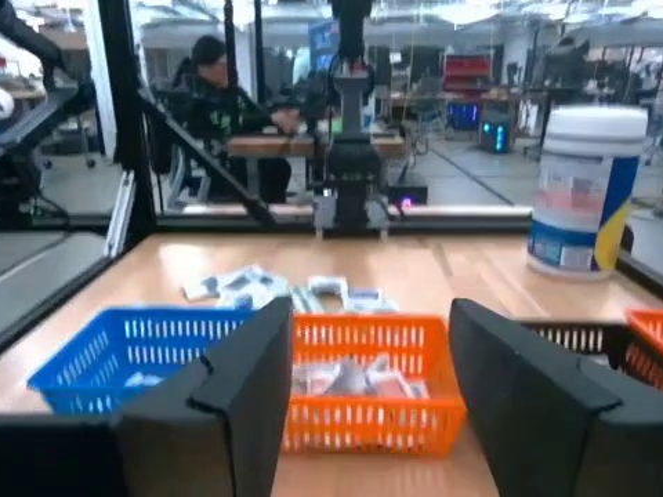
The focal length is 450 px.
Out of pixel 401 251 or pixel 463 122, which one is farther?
pixel 463 122

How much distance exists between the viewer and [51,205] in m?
0.816

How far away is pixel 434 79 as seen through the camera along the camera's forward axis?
13.890 ft

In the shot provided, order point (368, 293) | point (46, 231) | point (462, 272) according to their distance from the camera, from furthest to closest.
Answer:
point (46, 231) → point (462, 272) → point (368, 293)

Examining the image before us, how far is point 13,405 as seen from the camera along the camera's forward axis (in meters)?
0.354

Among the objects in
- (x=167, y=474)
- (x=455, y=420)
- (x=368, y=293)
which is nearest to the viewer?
(x=167, y=474)

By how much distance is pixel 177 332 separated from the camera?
389 millimetres

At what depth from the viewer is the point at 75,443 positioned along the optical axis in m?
0.035

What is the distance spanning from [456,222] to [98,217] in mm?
629

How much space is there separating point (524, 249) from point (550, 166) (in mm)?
168

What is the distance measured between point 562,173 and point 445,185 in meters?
2.725

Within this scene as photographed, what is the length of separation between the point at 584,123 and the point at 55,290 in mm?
668

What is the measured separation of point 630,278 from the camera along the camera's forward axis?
0.589 metres

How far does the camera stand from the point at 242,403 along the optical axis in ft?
0.217

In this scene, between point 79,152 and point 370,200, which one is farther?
point 79,152

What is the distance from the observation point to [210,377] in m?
0.067

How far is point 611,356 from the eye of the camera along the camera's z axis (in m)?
0.379

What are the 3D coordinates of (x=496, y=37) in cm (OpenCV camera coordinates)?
(153.0, -195.4, 420.4)

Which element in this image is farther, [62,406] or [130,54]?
[130,54]

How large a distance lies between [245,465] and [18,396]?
15.63 inches

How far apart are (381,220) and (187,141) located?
345mm

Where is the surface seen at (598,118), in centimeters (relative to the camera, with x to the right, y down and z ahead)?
(30.6, -14.9, 52.0)

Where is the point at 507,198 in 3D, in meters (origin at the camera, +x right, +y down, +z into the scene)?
(1.129, -0.323, 2.917)
